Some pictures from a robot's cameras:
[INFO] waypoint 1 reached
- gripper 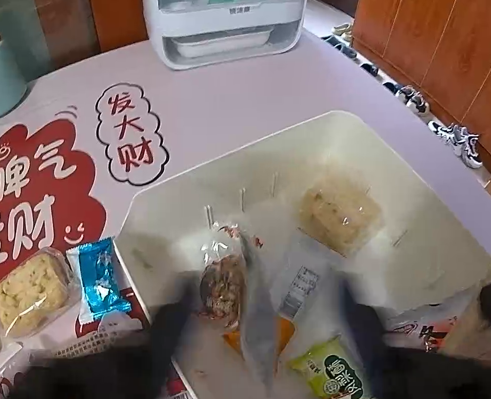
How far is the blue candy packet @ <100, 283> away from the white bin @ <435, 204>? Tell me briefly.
Best guess: 29.3 cm.
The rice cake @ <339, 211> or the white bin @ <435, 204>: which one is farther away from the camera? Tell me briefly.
That would be the rice cake.
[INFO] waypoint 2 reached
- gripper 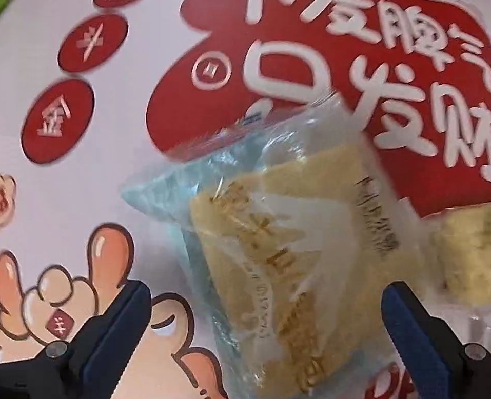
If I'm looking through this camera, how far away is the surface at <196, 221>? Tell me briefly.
Roughly 13.2 cm.
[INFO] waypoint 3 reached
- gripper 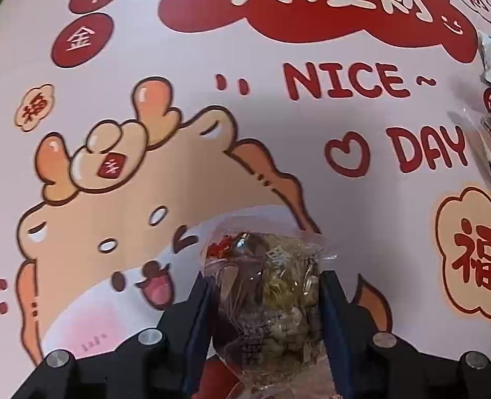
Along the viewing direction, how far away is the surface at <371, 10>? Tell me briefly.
22.1 cm.
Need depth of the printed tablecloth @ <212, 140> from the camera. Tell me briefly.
The depth is 17.1 cm.
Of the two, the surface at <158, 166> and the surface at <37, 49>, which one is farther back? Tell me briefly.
Farther: the surface at <37, 49>
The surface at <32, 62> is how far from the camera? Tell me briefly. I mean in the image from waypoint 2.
Somewhere near 18.1 cm.
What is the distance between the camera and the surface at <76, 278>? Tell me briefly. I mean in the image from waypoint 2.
About 14.5 cm from the camera.
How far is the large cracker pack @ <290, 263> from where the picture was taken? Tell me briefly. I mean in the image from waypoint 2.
Estimated at 11.6 cm.
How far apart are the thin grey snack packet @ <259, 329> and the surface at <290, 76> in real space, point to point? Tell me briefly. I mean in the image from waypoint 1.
It's about 37.5 cm.
